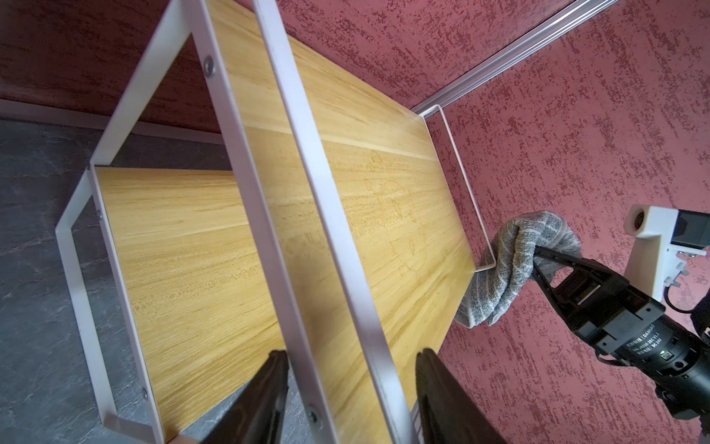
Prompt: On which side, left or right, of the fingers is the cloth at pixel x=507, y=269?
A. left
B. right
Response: B. right

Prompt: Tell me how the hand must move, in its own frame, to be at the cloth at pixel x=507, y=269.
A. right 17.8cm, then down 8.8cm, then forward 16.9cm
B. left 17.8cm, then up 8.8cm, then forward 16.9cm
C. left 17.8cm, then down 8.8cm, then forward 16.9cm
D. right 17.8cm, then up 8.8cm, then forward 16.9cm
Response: A. right 17.8cm, then down 8.8cm, then forward 16.9cm

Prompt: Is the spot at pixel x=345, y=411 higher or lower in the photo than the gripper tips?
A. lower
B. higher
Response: A. lower

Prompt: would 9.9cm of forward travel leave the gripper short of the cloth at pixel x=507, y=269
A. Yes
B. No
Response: A. Yes

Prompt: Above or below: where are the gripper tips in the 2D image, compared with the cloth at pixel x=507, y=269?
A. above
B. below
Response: B. below

